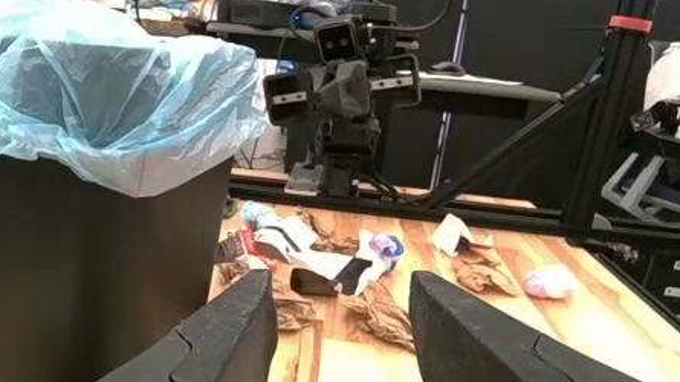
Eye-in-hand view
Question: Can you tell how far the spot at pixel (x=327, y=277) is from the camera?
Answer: I'd say 50.2 centimeters.

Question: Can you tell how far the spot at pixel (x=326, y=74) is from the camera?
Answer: I'd say 56.6 centimeters.

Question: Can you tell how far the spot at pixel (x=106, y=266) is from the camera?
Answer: I'd say 27.1 centimeters.

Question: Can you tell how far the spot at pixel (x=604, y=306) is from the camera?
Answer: I'd say 56.1 centimeters.

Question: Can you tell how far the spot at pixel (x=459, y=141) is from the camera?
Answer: I'd say 147.7 centimeters.

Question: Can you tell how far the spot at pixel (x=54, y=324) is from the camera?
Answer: I'd say 28.5 centimeters.

